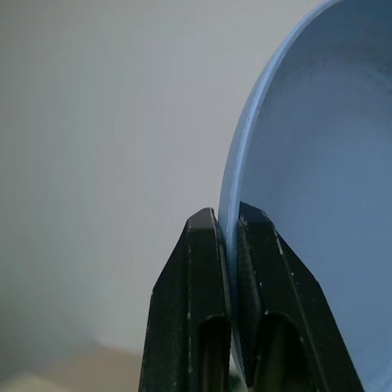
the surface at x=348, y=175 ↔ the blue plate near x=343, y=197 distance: 0.4 in.
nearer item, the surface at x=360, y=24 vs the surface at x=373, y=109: The surface at x=360, y=24.
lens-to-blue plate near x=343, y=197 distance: 5.7 in.
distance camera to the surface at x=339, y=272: 5.6 in.
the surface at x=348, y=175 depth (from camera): 5.7 in.
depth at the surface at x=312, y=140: 5.3 in.
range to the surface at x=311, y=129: 5.2 in.
